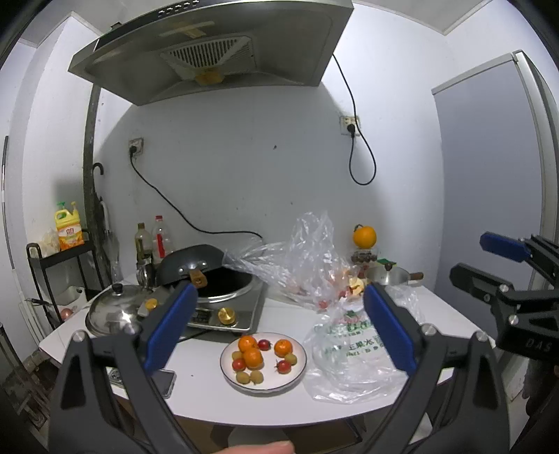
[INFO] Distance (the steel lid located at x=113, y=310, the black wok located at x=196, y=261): 33.0 centimetres
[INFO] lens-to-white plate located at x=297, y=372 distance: 34.1 centimetres
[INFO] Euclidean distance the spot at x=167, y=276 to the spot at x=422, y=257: 115.6 centimetres
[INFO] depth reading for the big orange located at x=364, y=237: 77.7 centimetres
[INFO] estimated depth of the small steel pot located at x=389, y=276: 65.9 centimetres
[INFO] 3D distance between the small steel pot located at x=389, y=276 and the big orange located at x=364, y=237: 18.4 centimetres
